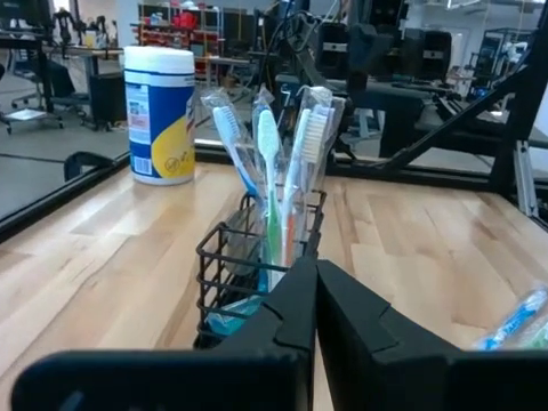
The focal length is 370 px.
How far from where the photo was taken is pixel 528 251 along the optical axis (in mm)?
502

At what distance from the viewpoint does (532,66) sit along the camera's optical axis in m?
0.63

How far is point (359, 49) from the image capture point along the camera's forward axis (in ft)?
1.60

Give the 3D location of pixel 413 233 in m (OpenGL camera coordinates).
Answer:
(0.201, -0.040, -0.526)

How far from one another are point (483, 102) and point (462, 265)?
0.39 m

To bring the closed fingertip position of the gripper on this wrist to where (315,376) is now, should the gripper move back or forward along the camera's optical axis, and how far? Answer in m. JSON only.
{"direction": "forward", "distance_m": 0.175}

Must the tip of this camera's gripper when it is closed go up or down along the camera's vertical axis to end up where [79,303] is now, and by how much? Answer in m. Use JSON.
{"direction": "down", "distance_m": 0.069}

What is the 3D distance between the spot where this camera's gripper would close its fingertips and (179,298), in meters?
0.28

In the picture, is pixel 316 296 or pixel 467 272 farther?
pixel 467 272

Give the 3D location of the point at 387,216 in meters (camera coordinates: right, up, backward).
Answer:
(0.178, -0.017, -0.574)

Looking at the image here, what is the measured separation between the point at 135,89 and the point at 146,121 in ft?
0.16

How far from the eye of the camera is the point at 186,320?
1.078 ft

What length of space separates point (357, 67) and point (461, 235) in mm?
282

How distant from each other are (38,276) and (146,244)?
0.11 metres

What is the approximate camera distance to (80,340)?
0.30m

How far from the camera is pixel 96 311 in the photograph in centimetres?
33.0

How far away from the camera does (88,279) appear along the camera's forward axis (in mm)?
370

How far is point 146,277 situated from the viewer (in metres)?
0.38

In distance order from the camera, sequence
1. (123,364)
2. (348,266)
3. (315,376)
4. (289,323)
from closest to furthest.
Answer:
(123,364) < (289,323) < (315,376) < (348,266)

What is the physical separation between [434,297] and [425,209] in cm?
25.5

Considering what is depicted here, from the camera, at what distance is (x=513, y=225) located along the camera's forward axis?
58.2 centimetres

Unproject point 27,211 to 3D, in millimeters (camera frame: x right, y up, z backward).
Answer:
(-303, -8, -457)

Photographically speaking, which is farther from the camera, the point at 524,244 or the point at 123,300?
the point at 524,244

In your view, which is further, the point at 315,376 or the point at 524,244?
the point at 524,244

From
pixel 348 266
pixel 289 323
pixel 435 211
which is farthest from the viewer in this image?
pixel 435 211

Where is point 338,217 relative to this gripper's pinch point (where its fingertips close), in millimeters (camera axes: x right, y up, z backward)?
(85, 2, -446)

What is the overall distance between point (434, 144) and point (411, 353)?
2.450ft
